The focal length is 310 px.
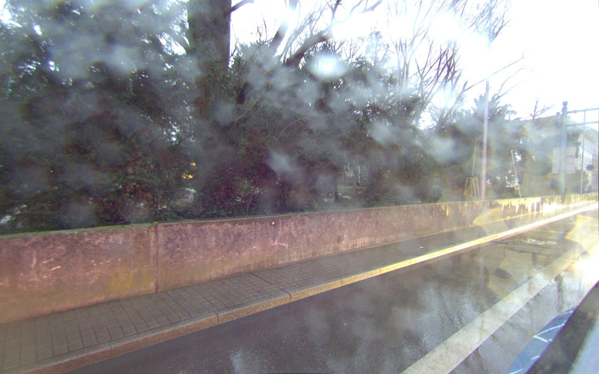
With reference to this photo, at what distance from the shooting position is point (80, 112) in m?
4.93

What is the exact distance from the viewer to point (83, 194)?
5101 mm

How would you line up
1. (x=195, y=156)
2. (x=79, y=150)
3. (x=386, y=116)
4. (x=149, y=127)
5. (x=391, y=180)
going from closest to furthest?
(x=79, y=150), (x=149, y=127), (x=195, y=156), (x=391, y=180), (x=386, y=116)

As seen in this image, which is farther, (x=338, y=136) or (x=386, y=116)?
(x=386, y=116)

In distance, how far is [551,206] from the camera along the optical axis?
17.7m

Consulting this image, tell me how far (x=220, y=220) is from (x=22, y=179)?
10.2 ft

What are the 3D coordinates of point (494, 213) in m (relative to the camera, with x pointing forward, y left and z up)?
(11.60, -7.43, -1.10)

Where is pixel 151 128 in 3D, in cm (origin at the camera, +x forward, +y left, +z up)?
(539, 251, 93)

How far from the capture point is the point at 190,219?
6802 mm

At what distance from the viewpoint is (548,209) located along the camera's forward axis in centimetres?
1714

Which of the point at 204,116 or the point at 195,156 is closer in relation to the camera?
the point at 195,156

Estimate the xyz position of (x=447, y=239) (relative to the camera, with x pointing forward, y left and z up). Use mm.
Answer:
(7897, -3871, -1380)

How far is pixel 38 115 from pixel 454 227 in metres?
10.4

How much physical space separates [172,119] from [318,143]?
3185mm

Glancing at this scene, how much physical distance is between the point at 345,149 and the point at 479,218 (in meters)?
5.73

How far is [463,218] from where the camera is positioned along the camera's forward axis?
976 cm

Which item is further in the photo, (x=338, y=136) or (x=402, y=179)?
(x=402, y=179)

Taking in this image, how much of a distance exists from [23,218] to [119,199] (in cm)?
138

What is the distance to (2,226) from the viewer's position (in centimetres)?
424

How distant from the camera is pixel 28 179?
4555mm

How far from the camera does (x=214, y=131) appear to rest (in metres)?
8.46

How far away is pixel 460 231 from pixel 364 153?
3.75 m

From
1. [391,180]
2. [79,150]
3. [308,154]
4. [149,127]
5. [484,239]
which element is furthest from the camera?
[391,180]
